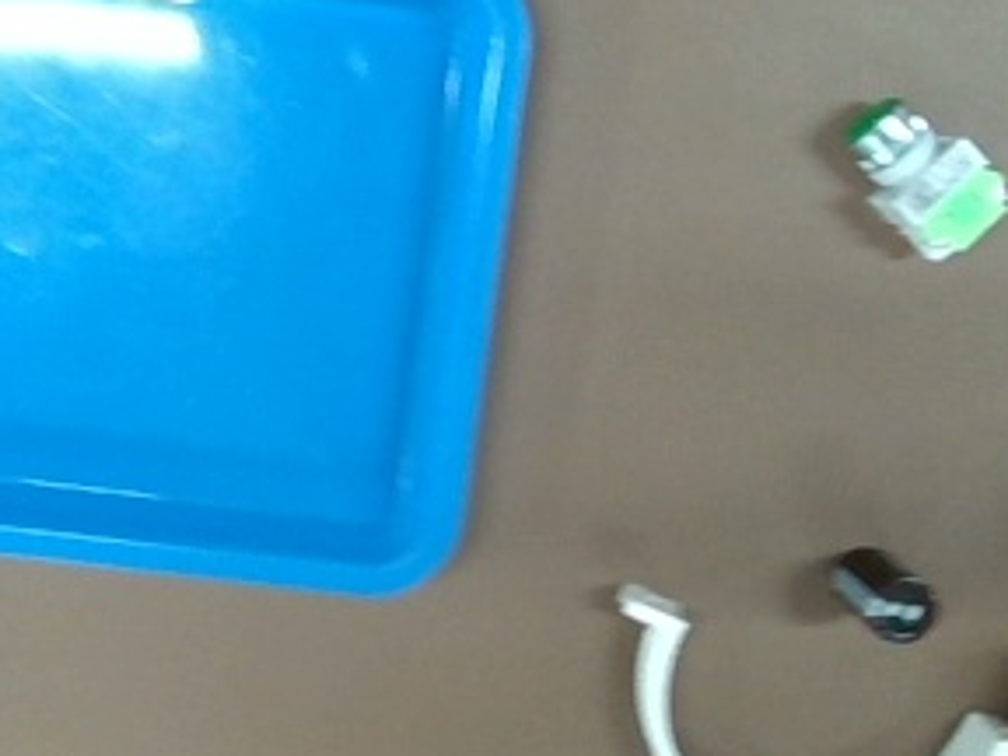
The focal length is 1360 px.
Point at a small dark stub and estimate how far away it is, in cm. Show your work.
Position in the image: (883, 593)
Edge pixels: (844, 553), (923, 632)
Size in pixels = sqrt((923 - 844)^2 + (632 - 553)^2) = 112 px
Actual size: about 4.8 cm
Depth = focal length * actual size / size in pixels = 1360 * 4.8 / 112 = 58.3 cm
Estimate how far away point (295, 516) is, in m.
0.59
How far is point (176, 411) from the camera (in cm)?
58.5
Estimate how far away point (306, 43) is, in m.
0.55
